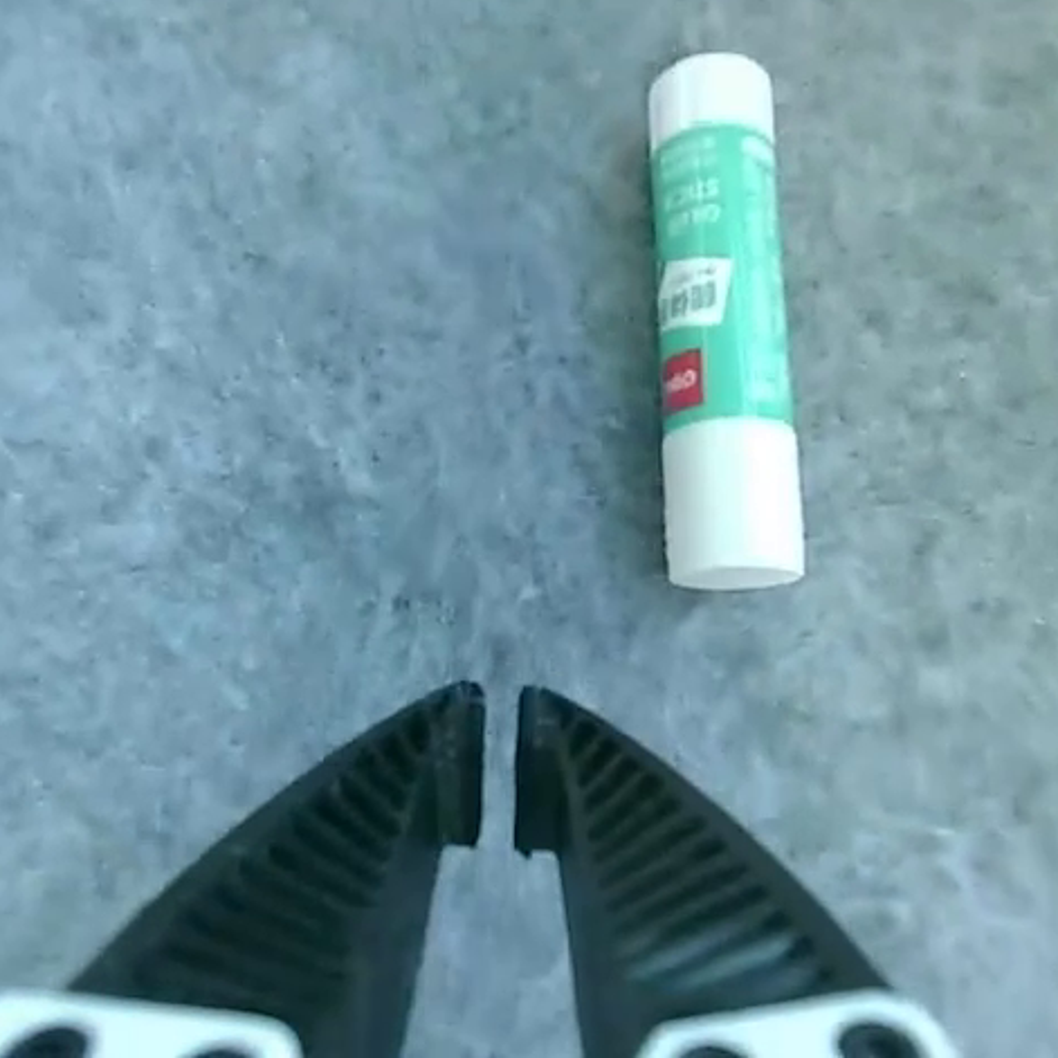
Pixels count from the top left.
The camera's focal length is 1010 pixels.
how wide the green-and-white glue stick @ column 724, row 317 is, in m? Best guess: 0.019 metres.
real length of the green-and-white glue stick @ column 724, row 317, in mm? Somewhere around 86 millimetres.
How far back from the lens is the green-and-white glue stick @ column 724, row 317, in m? Close to 0.150 metres.
